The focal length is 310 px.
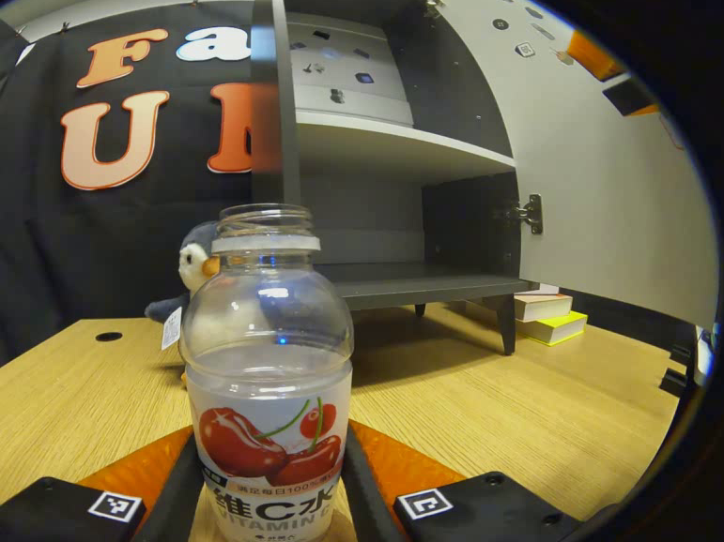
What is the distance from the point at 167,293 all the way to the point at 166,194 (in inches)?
10.12

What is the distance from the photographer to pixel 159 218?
21.02 inches

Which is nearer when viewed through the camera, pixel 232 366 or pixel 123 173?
pixel 232 366

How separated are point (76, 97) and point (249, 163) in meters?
0.585

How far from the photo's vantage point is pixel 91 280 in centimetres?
47.7

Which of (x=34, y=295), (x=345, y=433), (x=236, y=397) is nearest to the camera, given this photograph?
(x=236, y=397)

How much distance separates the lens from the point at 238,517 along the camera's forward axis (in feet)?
0.263

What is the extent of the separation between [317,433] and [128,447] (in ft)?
0.728

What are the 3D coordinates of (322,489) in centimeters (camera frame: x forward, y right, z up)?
(9.4, -0.8, -10.3)

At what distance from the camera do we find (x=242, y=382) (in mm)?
83

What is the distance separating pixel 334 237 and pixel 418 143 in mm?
264

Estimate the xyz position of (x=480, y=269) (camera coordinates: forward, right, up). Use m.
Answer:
(0.487, 0.205, 0.006)

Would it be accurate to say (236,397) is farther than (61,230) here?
No

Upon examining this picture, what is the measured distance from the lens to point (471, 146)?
34.0 cm

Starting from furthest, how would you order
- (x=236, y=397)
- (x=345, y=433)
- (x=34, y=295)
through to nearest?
(x=34, y=295) → (x=345, y=433) → (x=236, y=397)

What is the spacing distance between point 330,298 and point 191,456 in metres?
0.096

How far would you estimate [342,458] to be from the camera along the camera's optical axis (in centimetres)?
10.7

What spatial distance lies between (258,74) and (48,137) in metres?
0.632

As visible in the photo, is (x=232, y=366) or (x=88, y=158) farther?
(x=88, y=158)

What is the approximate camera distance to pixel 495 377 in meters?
0.360

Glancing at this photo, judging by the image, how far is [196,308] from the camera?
95 mm

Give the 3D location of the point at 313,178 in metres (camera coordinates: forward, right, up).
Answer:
(0.501, -0.077, 0.185)

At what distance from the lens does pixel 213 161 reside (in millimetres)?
566
